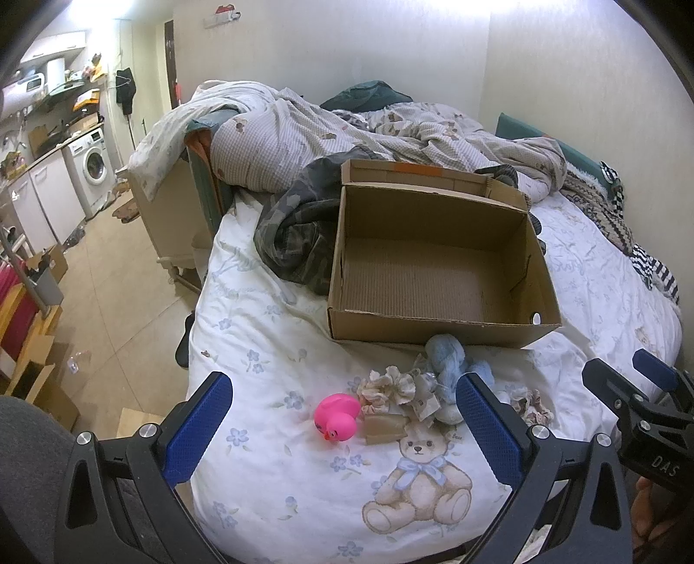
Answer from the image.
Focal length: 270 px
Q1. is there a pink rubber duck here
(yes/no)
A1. yes

